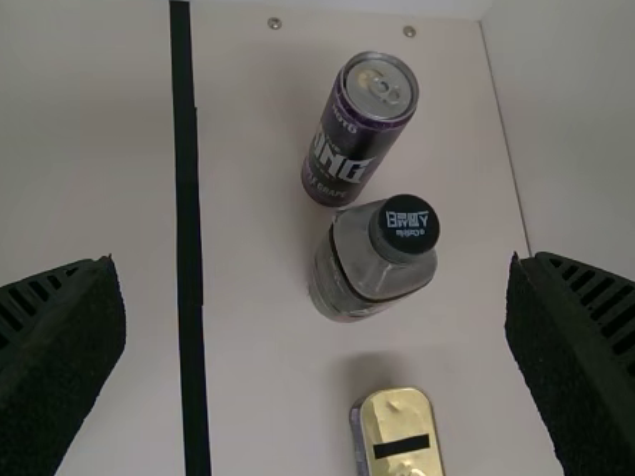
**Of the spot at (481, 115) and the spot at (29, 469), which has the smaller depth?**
The spot at (29, 469) is closer.

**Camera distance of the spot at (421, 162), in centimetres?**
Estimated at 53.1 cm.

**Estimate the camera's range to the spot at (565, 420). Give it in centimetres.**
Roughly 8.0 cm from the viewpoint.

